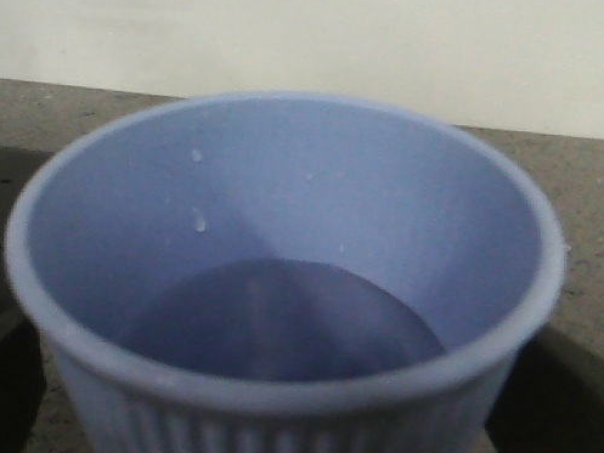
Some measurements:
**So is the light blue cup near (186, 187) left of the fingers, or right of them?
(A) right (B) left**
B

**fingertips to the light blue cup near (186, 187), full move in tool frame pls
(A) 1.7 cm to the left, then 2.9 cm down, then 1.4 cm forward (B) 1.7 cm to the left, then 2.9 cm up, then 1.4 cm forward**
B

